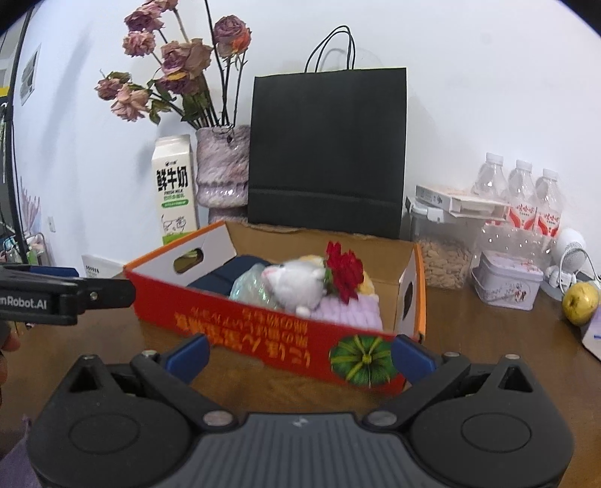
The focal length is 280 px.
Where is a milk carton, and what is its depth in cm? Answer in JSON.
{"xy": [172, 156], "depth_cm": 41.9}
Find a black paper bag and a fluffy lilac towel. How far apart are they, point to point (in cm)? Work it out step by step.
Black paper bag: at (326, 166), depth ≈ 38.6 cm
Fluffy lilac towel: at (361, 312), depth ≈ 26.0 cm
Gap in the image plane ≈ 19.2 cm
Depth gap = 38.6 − 26.0 = 12.6 cm
Distance = √(gap in the image plane² + depth gap²) = √(19.2² + 12.6²) = 23.0 cm
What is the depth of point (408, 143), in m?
0.424
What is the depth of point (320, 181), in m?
0.399
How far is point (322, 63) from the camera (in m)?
0.411
